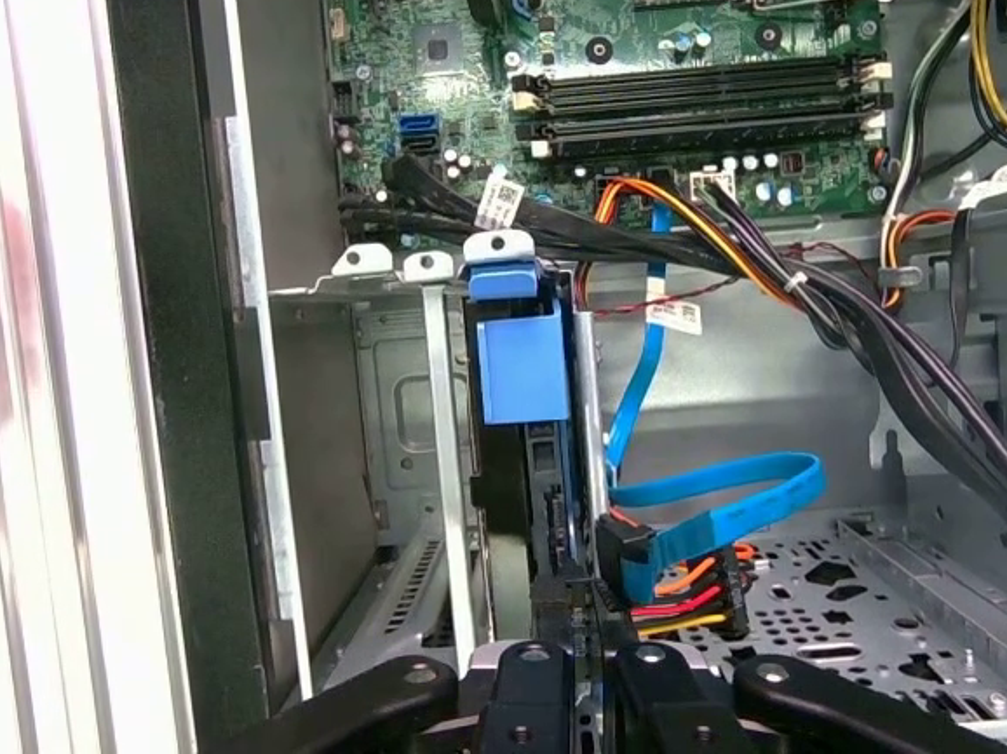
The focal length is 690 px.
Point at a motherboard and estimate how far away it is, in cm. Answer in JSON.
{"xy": [558, 56], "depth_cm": 30.6}
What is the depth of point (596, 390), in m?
0.186
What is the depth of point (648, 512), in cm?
33.5
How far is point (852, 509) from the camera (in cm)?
33.3
